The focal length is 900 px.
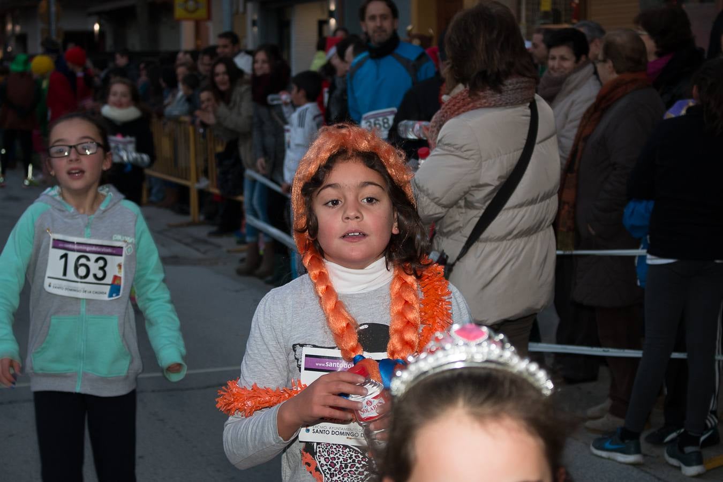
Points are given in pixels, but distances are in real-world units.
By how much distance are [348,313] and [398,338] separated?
15 cm

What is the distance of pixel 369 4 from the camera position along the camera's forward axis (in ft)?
21.9

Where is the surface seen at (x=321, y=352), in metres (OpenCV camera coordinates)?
(-0.10, 0.29, 2.32)

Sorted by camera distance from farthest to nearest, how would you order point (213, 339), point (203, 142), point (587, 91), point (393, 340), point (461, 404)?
1. point (203, 142)
2. point (213, 339)
3. point (587, 91)
4. point (393, 340)
5. point (461, 404)

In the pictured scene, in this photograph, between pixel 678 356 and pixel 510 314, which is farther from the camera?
pixel 678 356

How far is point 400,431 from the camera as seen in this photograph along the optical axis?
1.41m

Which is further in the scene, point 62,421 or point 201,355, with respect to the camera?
point 201,355

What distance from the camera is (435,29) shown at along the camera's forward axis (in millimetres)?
14211

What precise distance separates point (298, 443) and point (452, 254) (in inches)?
69.4

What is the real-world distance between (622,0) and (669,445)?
7128 millimetres

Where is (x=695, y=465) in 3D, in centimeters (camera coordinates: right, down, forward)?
(165, 111, 443)

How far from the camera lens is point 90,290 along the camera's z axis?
3479 mm

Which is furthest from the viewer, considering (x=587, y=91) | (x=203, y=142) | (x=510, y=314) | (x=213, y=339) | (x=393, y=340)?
(x=203, y=142)

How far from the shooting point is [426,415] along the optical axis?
4.47ft

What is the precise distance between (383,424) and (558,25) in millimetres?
8740

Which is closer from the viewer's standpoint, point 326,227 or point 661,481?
point 326,227

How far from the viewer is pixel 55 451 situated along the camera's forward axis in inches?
129

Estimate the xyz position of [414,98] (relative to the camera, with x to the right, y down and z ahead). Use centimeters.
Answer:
(33, -89, 558)

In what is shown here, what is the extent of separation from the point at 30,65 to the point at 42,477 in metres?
16.2

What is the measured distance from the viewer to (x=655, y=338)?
14.4ft

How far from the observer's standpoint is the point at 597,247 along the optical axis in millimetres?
5168

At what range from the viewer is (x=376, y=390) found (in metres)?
2.01

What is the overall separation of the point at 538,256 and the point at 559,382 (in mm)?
2000
